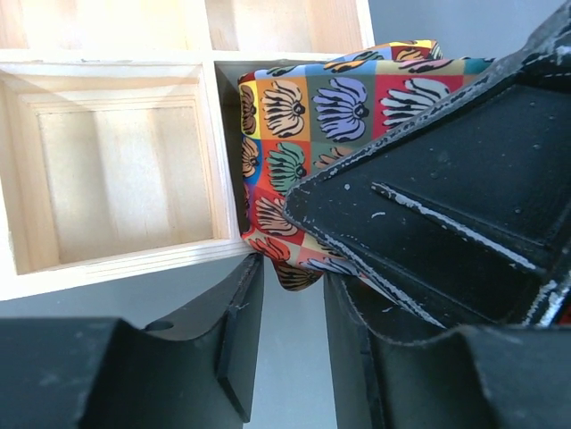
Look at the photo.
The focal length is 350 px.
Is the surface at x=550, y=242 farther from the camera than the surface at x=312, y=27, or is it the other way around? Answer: surface at x=312, y=27
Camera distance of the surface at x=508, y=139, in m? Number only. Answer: 0.073
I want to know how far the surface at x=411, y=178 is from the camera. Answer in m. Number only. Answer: 0.085
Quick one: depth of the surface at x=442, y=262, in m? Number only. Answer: 0.082
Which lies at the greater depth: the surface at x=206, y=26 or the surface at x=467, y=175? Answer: surface at x=206, y=26
